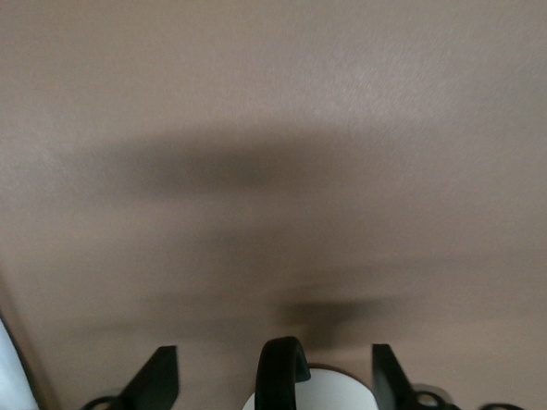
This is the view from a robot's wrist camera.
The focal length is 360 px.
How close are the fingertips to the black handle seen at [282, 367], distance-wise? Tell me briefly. The distance from the fingertips to the black handle seen at [282, 367] is 1.4 cm.
